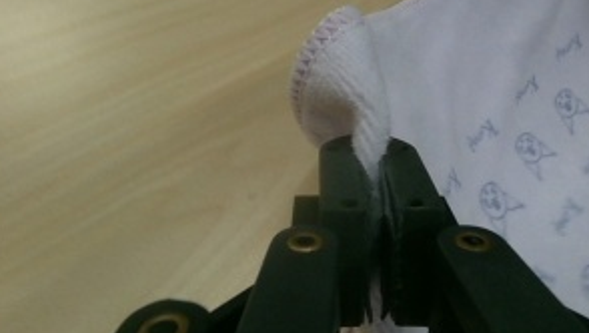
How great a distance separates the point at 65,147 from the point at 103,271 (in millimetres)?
61

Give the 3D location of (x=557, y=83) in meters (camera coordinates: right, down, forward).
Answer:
(0.159, -0.050, 0.249)

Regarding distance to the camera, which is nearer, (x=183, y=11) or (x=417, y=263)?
(x=417, y=263)

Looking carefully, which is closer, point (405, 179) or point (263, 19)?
point (405, 179)

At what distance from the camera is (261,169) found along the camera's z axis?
0.204 metres

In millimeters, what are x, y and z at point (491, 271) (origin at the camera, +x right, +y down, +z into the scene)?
(29, 15, 63)

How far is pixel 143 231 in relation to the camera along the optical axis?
6.89 inches

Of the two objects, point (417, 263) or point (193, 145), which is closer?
point (417, 263)

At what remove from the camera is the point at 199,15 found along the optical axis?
0.867 feet

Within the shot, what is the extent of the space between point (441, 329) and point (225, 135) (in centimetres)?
15.8

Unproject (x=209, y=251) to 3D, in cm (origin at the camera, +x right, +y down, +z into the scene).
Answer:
(-3.3, 3.3, 17.5)

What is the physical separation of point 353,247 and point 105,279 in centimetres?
11.6

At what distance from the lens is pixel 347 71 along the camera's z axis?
0.385 feet

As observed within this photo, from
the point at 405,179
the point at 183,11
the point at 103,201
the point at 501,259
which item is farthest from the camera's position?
the point at 183,11

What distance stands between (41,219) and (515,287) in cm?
16.8

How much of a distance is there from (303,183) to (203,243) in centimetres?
5.3

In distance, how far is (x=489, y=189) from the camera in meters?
0.208

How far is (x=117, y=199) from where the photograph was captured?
7.13 inches

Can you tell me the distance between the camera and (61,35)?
0.231 meters

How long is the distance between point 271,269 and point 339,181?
2.9 centimetres

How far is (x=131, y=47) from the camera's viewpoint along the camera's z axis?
23.6 centimetres

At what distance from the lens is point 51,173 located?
183 mm

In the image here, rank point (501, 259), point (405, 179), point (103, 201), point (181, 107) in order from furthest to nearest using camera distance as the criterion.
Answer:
point (181, 107)
point (103, 201)
point (405, 179)
point (501, 259)
